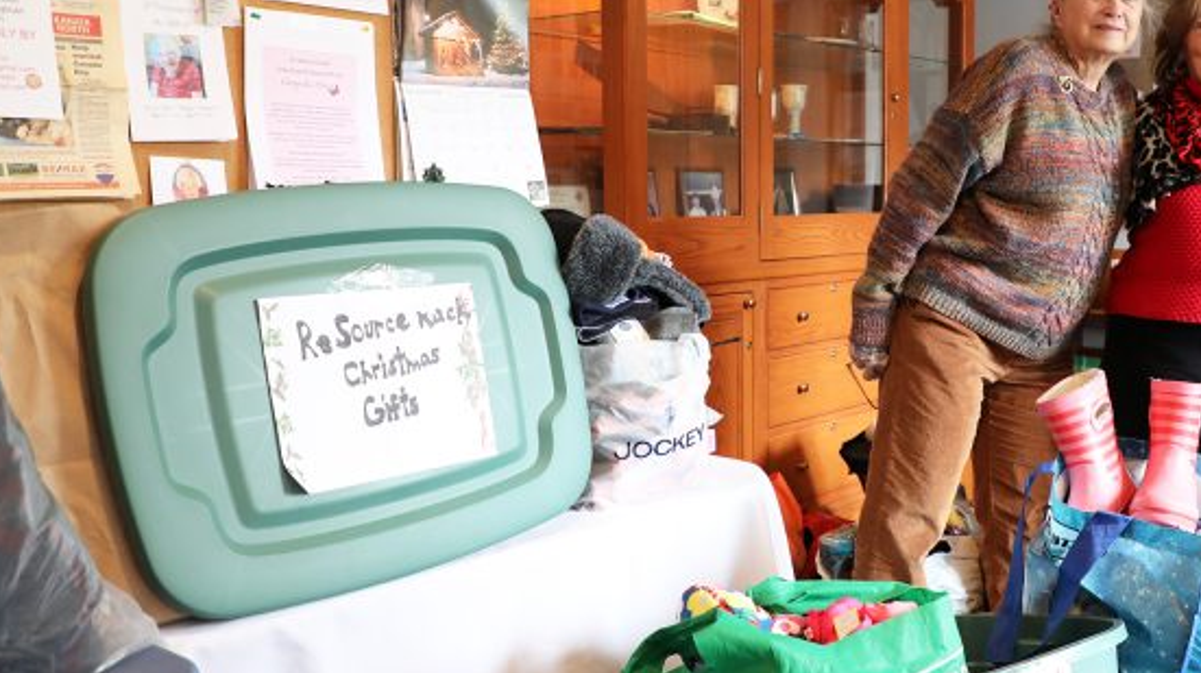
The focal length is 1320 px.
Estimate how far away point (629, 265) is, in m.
1.139
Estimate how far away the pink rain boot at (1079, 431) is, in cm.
142.3
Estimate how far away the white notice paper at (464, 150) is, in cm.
155.1
